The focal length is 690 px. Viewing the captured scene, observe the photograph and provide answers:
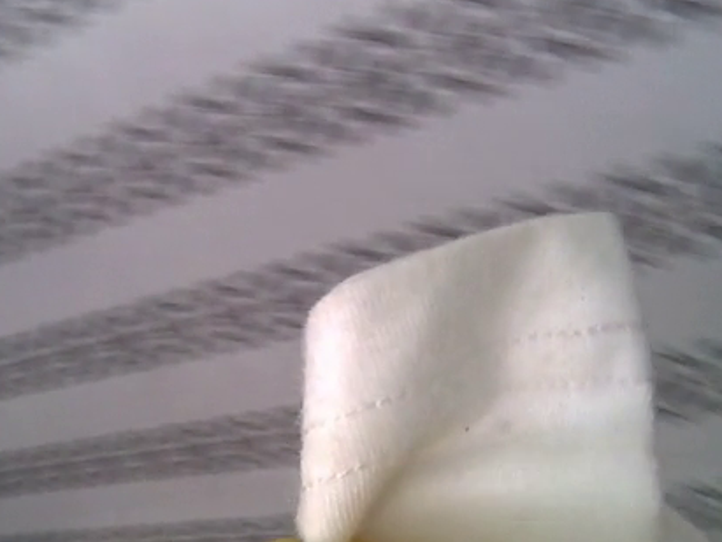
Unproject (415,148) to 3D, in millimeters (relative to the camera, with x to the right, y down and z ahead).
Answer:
(34, -77, 443)

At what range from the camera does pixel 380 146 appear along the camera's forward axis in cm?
44.8

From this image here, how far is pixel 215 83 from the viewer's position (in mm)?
450

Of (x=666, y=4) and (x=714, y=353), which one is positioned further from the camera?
(x=714, y=353)

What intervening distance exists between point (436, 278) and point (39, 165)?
502 mm

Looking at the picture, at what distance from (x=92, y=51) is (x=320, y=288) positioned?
0.741 ft

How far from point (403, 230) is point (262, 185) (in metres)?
0.10

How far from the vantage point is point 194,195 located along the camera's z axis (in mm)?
499

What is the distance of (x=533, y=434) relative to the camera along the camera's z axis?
0.305 ft

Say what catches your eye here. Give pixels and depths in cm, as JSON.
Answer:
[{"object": "t-shirt", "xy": [490, 399], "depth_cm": 9.4}]

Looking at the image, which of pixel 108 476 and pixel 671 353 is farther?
pixel 108 476

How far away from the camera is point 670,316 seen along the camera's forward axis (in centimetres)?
46.3

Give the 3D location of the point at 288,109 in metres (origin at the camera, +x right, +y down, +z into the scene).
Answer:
(-0.047, -0.103, 0.449)

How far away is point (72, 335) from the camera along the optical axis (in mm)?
604

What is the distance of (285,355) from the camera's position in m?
0.56

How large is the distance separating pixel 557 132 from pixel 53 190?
0.37 metres

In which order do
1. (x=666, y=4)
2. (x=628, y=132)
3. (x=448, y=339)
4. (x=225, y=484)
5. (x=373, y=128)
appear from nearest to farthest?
(x=448, y=339) → (x=666, y=4) → (x=628, y=132) → (x=373, y=128) → (x=225, y=484)

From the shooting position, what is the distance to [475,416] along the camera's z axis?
9.3 centimetres
